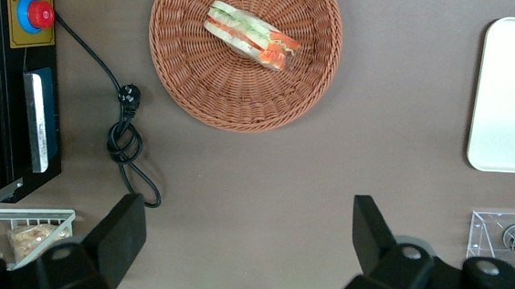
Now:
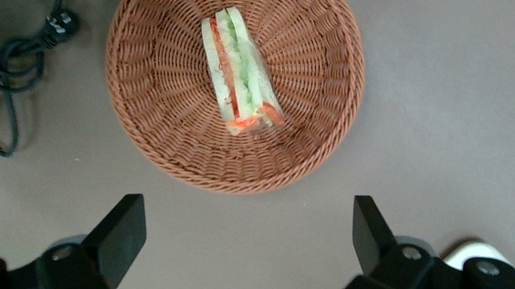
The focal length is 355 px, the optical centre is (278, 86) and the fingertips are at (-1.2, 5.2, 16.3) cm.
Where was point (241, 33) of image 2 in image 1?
[229, 9]
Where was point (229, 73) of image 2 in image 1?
[240, 34]
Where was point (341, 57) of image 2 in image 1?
out of view
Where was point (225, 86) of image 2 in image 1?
[241, 42]
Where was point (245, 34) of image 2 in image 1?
[233, 8]
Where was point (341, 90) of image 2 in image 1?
[326, 22]
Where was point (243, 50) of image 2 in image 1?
[238, 16]
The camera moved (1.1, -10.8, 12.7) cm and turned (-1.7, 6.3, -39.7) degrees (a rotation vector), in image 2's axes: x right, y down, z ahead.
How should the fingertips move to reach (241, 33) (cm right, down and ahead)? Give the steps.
Match in image 1: (229, 9)
Lens distortion: small
Corrected for the turn = (229, 9) rotated by (1.7, -6.3, 39.7) degrees = (257, -29)
Shift in y = -29 - 33 = -62 px
Pixels from centre = -29 - 86 = -115 px
Depth = (focal length · move down - pixels from centre · move ahead) / shift = (355 · (-10.8) - (-115) · 12.7) / (-62) = (-3834 - (-1460.5)) / (-62) = -2373.5 / (-62) = 38.3 cm
Right of the camera = (x - centre x) · depth / focal length = (241 - 278) · 38.3 / 355 = -4.0 cm
Down from the camera = (y - centre y) · depth / focal length = (33 - 86) · 38.3 / 355 = -5.7 cm
From the fingertips = (right, down, depth) - fingertips = (-4.0, -5.7, 38.3) - (-1.2, 5.2, 16.3) = (-2.8, -10.9, 22.0) cm
Would the fingertips close on that exact spot? no
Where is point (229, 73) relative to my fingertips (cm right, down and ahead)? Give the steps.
Match in image 1: (240, 34)
Lens distortion: small
Corrected for the turn = (240, 34) rotated by (1.7, -6.3, 39.7) degrees = (249, -2)
Shift in y = -2 - 73 = -75 px
Pixels from centre = -2 - 86 = -88 px
Depth = (focal length · move down - pixels from centre · move ahead) / shift = (355 · (-10.8) - (-88) · 12.7) / (-75) = (-3834 - (-1117.6)) / (-75) = -2716.4 / (-75) = 36.2 cm
Right of the camera = (x - centre x) · depth / focal length = (229 - 278) · 36.2 / 355 = -5.0 cm
Down from the camera = (y - centre y) · depth / focal length = (73 - 86) · 36.2 / 355 = -1.3 cm
From the fingertips = (right, down, depth) - fingertips = (-5.0, -1.3, 36.2) - (-1.2, 5.2, 16.3) = (-3.8, -6.5, 19.9) cm
Would the fingertips close on that exact spot? no
